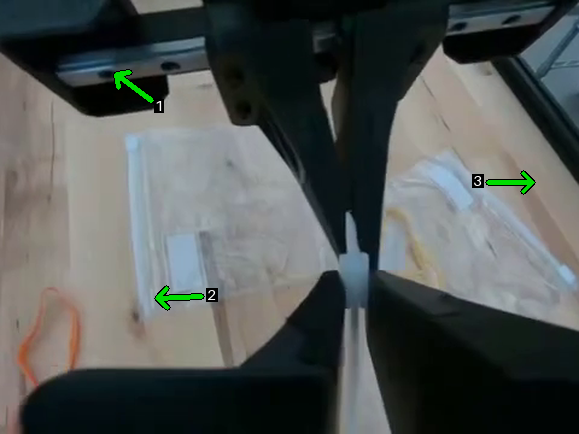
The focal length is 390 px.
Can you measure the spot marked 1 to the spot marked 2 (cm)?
18.0
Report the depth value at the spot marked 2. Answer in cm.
27.7
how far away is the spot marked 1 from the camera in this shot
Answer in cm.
13.4
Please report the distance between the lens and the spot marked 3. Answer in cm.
35.5
